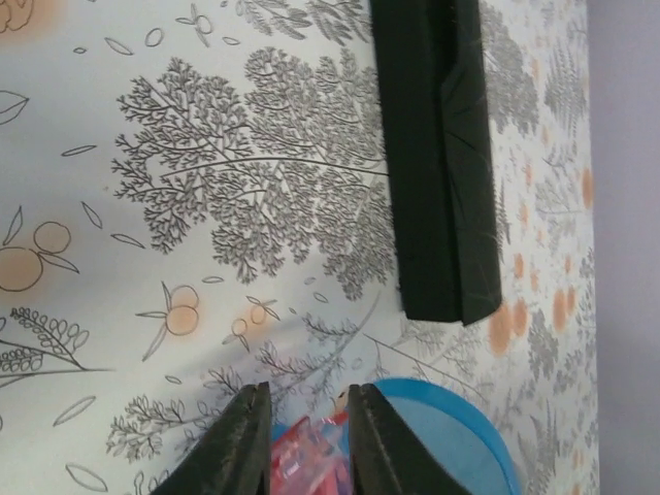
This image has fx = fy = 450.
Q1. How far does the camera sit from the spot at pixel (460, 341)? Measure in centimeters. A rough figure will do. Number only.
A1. 28

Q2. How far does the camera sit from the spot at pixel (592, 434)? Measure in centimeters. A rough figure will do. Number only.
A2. 53

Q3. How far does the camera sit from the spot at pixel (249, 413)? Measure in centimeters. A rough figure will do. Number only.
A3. 8

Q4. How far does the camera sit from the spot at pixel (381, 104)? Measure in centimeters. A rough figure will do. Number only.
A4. 21

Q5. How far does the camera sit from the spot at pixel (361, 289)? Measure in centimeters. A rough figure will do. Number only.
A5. 20

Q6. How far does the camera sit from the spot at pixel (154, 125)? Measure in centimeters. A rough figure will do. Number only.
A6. 13

